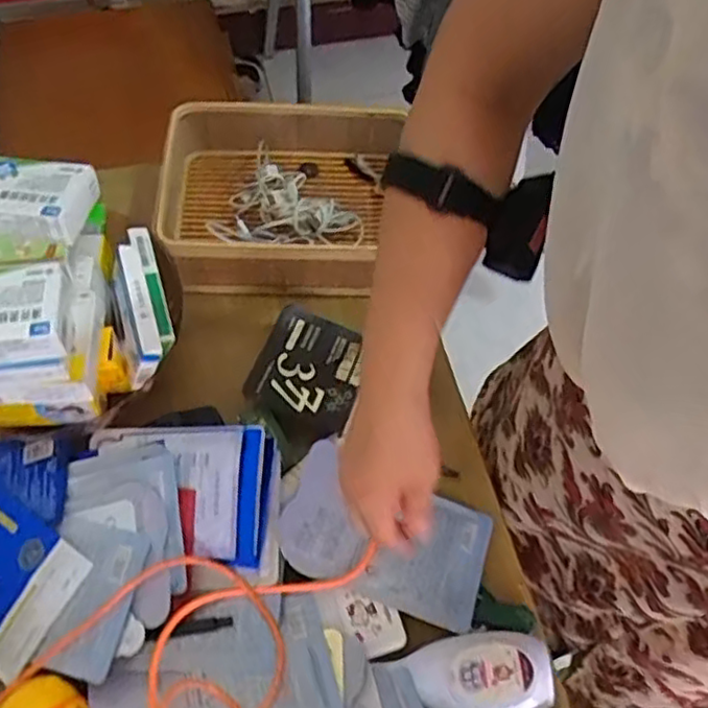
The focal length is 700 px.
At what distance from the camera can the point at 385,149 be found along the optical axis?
0.848 metres

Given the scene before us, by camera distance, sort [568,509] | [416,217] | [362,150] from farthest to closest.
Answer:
[362,150], [568,509], [416,217]

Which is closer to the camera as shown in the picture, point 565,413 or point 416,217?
point 416,217

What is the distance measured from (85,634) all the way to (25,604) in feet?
0.210

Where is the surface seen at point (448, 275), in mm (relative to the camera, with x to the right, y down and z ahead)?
(60, -50, 443)

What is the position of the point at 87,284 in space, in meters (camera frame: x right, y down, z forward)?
(-0.246, -0.064, 0.647)

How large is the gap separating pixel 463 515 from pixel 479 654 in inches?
4.94

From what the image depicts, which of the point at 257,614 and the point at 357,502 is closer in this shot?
the point at 357,502

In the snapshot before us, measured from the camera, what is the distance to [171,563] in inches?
22.88

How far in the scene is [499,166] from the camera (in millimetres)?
452

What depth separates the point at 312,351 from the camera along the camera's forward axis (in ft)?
2.359

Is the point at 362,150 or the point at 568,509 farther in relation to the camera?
the point at 362,150

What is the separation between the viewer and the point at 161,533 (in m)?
0.599

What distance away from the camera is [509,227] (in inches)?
18.03

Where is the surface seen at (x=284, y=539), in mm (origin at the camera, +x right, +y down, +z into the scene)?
(-61, 163, 617)

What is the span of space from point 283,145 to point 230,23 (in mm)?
838

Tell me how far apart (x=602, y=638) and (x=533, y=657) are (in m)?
0.125

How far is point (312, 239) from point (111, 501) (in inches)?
13.26

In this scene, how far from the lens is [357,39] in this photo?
1.684m

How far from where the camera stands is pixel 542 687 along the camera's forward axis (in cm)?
58.0

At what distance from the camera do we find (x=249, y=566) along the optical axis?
594mm

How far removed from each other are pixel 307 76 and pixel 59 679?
109.7cm

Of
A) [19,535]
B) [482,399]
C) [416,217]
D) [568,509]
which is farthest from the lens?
[482,399]
